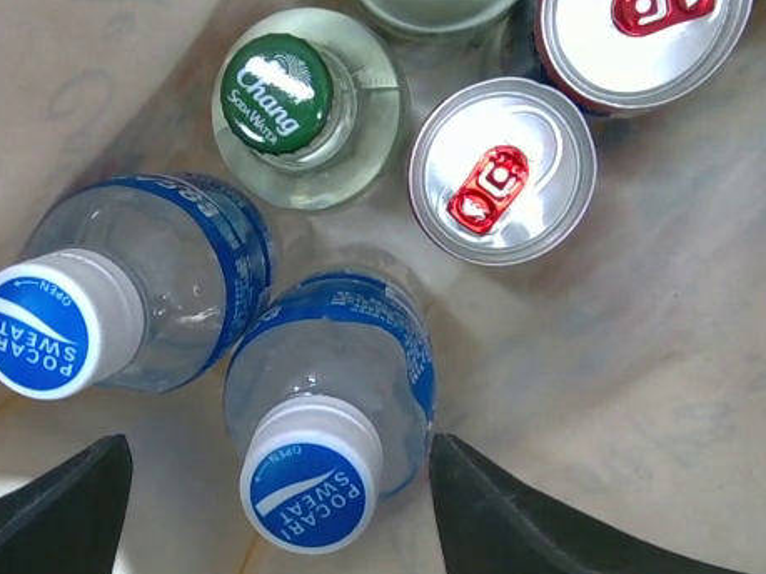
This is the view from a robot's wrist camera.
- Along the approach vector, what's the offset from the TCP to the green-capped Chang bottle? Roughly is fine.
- 6 centimetres
